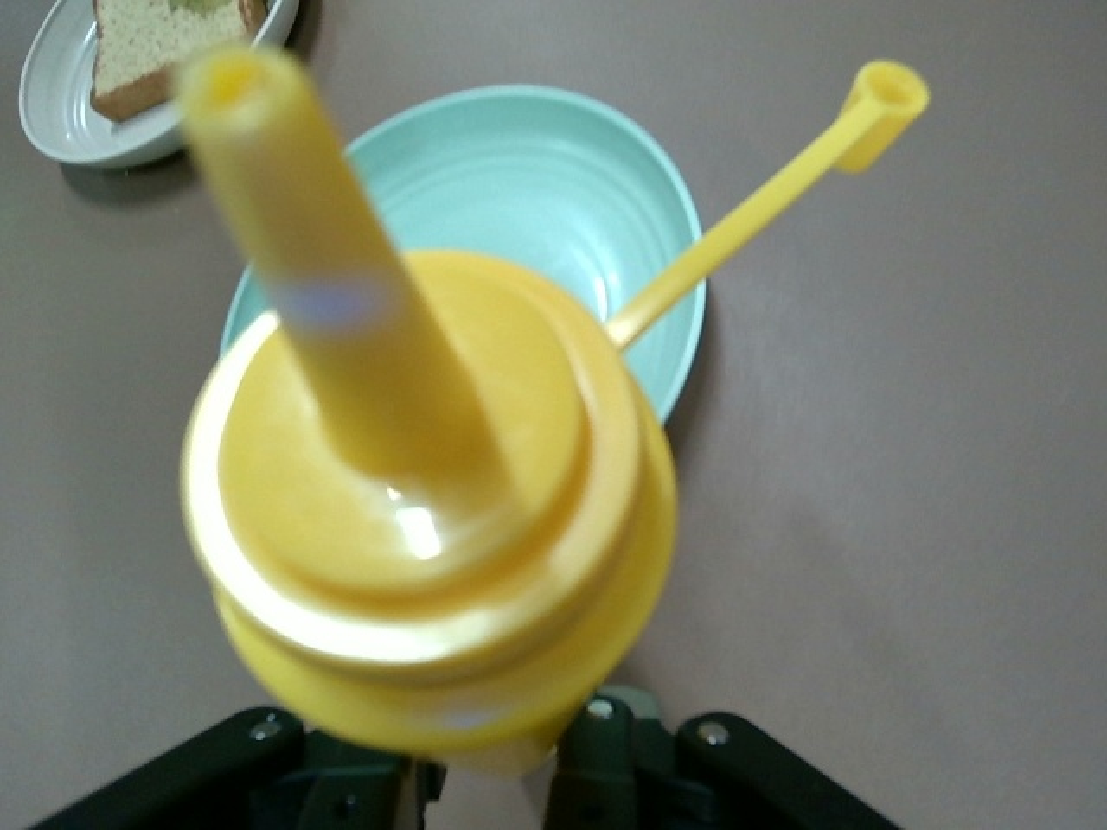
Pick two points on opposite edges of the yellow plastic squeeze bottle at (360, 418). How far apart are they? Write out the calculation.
Actual size ~ 4.7 cm
Opposite edges: (213, 590), (497, 259)
Size in the image = sqrt((497 - 213)**2 + (590 - 259)**2) = 436 px
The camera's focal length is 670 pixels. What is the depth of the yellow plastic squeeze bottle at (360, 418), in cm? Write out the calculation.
Depth = focal length * actual size / size in the image = 670 * 4.7 / 436 = 7.2 cm
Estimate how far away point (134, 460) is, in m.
0.311
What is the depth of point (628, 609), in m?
0.078
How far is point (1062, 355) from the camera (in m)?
0.199
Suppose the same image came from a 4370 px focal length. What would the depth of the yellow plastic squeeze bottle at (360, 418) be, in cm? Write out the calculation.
Depth = focal length * actual size / size in the image = 4370 * 4.7 / 436 = 47.1 cm
